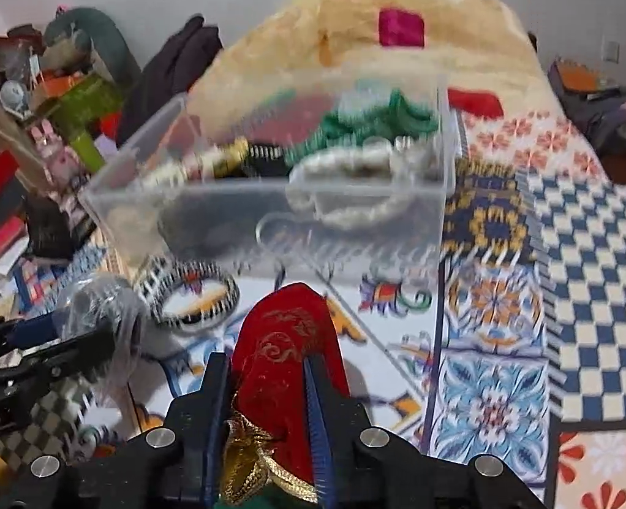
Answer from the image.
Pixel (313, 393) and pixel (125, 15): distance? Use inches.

77

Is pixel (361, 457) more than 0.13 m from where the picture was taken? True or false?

false

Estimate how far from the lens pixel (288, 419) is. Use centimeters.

11

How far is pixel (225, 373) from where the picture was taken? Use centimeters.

10

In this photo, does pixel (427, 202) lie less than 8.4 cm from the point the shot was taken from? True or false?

false

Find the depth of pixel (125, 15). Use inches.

55

